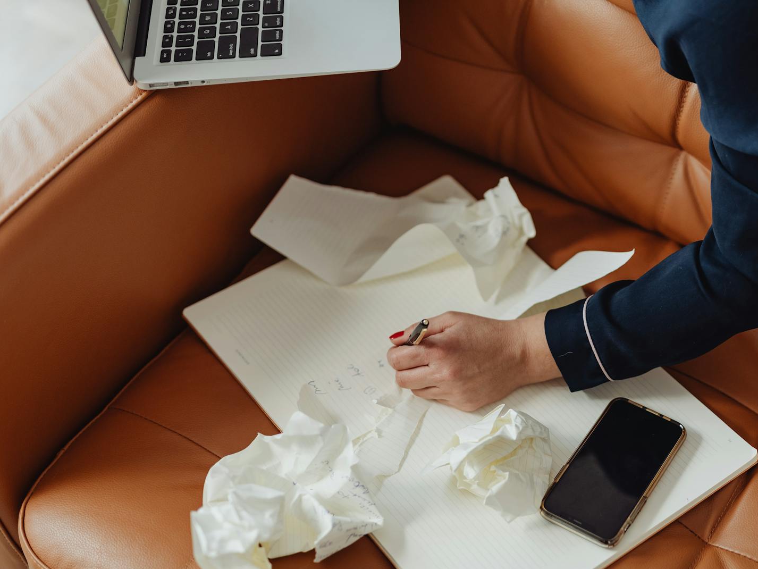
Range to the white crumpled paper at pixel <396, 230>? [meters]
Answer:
1.211
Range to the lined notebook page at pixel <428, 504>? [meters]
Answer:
1.008
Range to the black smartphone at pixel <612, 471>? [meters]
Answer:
1.016
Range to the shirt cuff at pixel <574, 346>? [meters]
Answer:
1.053
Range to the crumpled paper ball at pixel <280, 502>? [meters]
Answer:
0.946
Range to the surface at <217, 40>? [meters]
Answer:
1.037
